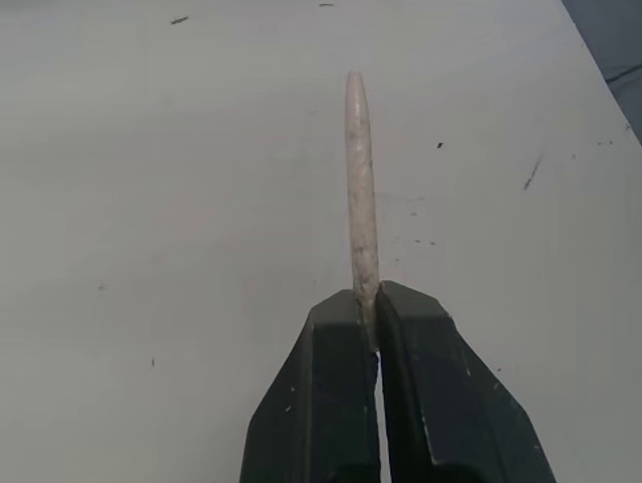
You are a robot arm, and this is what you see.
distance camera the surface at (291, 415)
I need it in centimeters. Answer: 6.5
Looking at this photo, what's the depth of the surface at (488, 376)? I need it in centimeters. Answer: 6.9
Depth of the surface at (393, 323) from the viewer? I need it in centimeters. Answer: 7.9
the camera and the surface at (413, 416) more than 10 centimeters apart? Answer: no
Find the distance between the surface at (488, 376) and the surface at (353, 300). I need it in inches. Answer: 1.0
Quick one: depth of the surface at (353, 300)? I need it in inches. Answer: 3.5
